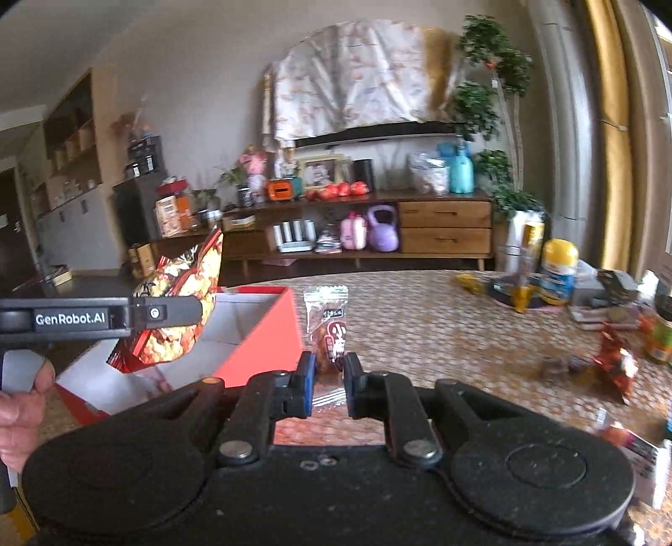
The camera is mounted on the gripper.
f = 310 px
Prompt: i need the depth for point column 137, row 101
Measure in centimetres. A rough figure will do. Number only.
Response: 208

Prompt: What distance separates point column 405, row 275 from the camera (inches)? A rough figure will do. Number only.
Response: 26

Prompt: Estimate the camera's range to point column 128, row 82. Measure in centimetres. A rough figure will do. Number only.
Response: 202

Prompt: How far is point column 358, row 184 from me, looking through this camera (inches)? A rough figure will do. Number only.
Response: 69

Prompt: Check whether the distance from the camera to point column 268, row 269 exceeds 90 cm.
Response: Yes

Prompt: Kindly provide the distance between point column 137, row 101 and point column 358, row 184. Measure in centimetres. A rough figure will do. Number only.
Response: 224

